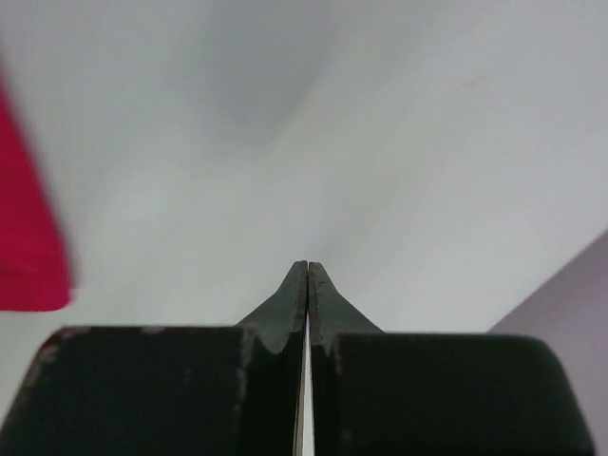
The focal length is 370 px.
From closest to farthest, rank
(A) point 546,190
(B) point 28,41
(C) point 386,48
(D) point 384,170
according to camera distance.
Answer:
(B) point 28,41, (C) point 386,48, (D) point 384,170, (A) point 546,190

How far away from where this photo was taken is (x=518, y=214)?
0.30 m

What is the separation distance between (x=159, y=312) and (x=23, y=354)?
8.8 cm

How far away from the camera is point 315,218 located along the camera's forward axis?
0.24m

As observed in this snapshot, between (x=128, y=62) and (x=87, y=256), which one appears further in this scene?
(x=87, y=256)

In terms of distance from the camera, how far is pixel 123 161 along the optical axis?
0.18m

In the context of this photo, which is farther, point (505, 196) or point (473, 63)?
point (505, 196)

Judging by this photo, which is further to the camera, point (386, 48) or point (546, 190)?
point (546, 190)

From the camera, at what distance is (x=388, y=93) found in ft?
0.66

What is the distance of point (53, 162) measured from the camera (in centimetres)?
17.1

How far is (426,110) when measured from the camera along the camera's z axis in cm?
21.5

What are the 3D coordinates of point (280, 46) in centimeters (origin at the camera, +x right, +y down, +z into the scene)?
(-1.3, -8.4, 17.0)

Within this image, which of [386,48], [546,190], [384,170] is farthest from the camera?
[546,190]

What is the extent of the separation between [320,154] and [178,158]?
0.08 m

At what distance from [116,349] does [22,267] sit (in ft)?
0.65

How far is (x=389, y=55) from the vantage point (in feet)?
0.62

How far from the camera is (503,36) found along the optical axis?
0.657ft

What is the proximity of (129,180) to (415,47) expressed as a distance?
16.1 cm

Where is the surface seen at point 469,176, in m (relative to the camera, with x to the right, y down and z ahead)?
(0.113, -0.038, 0.260)

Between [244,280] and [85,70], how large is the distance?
0.15m

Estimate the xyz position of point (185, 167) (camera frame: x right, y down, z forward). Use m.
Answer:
(-0.064, -0.032, 0.193)

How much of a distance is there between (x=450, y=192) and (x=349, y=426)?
0.25 metres

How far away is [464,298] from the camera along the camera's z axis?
0.36m
